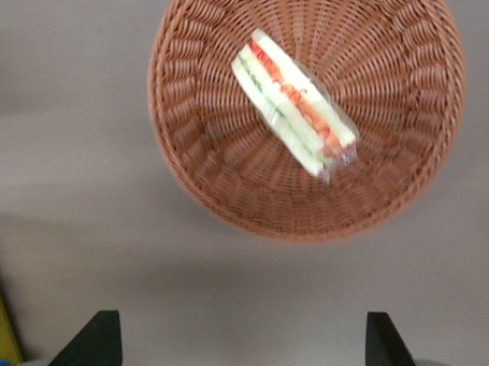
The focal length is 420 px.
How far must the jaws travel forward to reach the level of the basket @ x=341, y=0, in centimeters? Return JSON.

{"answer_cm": 26.5}

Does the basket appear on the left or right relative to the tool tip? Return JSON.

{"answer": "right"}

